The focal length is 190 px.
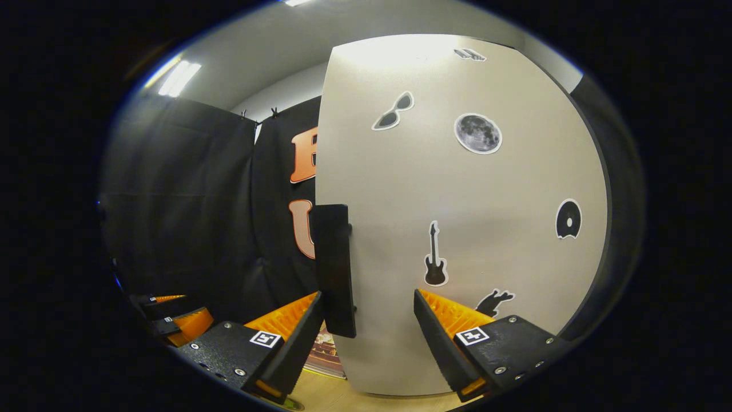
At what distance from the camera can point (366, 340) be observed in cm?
15.0

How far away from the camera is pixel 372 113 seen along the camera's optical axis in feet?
0.523

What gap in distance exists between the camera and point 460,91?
0.126 meters

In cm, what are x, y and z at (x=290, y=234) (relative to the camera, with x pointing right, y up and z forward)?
(-30.9, -11.1, 68.3)

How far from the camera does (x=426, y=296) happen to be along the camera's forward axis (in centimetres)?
12.2

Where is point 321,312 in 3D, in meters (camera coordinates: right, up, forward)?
(-0.036, -0.091, 0.120)

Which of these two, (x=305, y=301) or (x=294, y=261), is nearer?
(x=305, y=301)

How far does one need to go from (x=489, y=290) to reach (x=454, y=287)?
0.032 m

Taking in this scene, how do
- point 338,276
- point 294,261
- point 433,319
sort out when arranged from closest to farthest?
point 433,319, point 338,276, point 294,261

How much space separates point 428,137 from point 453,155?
1.14 inches

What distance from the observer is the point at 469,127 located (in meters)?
0.125

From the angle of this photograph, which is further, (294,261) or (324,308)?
(294,261)

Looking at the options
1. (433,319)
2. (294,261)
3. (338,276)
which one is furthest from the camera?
(294,261)

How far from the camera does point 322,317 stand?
123 mm

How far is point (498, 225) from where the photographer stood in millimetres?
115

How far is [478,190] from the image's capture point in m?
0.123

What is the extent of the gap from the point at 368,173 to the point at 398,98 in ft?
0.312

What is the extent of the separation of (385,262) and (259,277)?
798 millimetres

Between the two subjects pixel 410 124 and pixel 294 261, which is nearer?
pixel 410 124

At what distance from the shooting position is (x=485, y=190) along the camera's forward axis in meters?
0.121

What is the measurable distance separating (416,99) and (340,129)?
0.085 metres

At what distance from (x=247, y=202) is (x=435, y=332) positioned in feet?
2.967

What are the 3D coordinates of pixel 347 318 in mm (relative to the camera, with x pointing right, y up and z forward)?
(-16, -100, 125)
